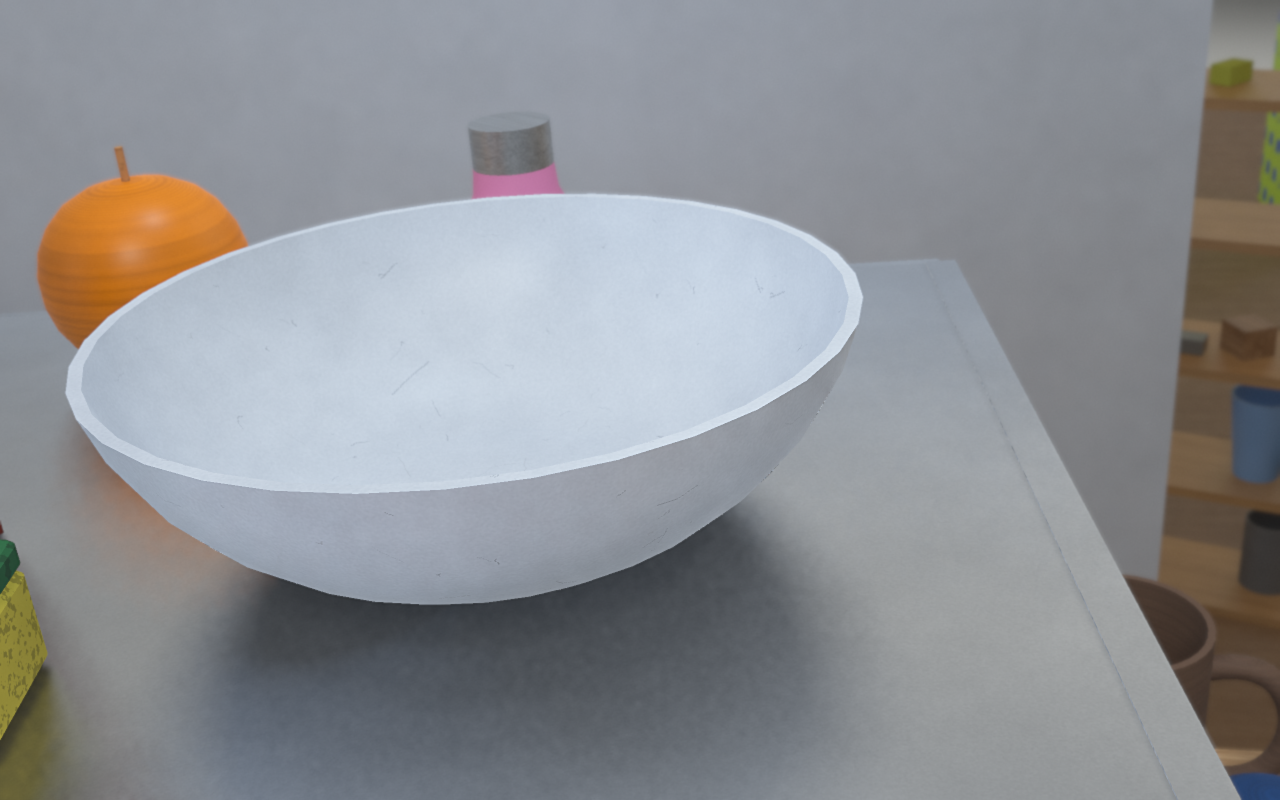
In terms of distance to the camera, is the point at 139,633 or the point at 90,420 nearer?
the point at 90,420

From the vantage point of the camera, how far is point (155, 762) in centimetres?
25.5

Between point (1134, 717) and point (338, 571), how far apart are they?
14.4 cm

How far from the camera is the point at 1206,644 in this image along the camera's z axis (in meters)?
0.553

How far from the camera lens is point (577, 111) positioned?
3.038 ft

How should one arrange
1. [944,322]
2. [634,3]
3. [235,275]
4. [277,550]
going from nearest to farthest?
[277,550] → [235,275] → [944,322] → [634,3]

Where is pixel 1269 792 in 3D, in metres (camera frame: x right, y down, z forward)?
(0.230, 0.144, 0.514)

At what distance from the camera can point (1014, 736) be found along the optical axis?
24.5cm

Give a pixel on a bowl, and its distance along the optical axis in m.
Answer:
(470, 389), 0.376 m

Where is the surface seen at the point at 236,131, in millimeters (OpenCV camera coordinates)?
(-281, -187, 976)

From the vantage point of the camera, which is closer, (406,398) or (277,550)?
(277,550)

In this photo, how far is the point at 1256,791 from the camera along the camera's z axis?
516mm

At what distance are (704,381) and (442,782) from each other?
5.52 inches

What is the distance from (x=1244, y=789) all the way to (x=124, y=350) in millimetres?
424

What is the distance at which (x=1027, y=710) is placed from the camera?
251mm

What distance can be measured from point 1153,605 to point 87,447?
17.09 inches

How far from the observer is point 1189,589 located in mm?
1902

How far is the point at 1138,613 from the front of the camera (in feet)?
0.901
